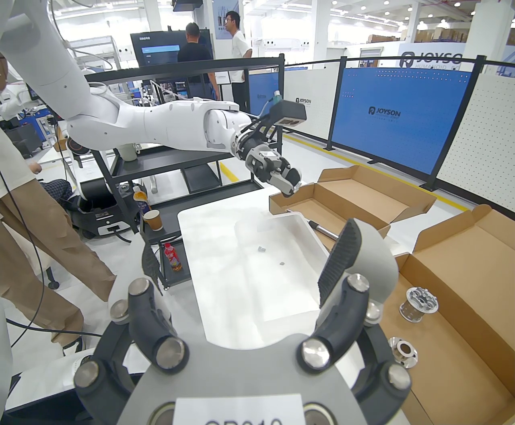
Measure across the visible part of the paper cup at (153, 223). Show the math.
Actual span: about 11.8 cm
Edge pixels: (150, 210), (155, 231)
Span in the image = sqrt((155 - 150)^2 + (231 - 210)^2) = 22 px
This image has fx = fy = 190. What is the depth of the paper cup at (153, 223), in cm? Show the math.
Depth = focal length * actual span / span in the image = 190 * 11.8 / 22 = 101.9 cm
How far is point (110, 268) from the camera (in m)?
1.416
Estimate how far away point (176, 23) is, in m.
3.571
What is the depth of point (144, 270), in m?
0.088
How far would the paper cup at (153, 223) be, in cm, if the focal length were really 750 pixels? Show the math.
Depth = focal length * actual span / span in the image = 750 * 11.8 / 22 = 402.3 cm
